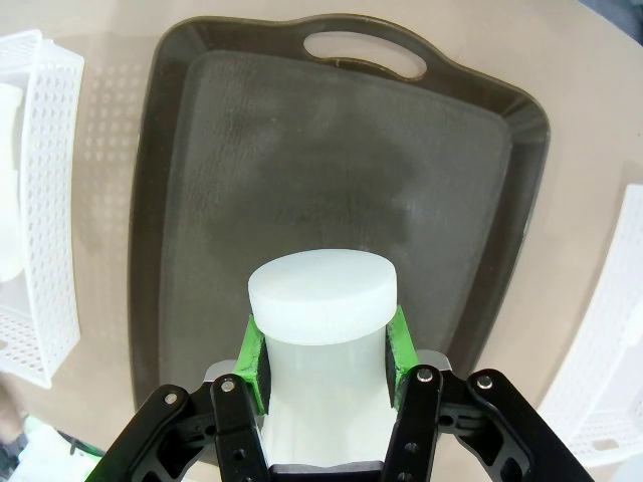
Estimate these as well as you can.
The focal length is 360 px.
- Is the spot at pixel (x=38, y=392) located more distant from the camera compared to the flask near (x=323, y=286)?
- yes
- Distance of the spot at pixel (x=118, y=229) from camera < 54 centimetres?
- yes
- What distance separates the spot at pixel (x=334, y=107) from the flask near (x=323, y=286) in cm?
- 15.9 centimetres
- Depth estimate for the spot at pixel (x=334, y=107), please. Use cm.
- 24.2 centimetres
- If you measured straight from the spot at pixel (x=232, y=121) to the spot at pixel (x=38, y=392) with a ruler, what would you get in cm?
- 40.8 centimetres
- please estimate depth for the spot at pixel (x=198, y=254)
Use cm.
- 27.4 centimetres
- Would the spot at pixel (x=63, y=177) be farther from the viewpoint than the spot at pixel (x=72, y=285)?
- no
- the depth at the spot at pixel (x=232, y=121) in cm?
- 24.4 centimetres
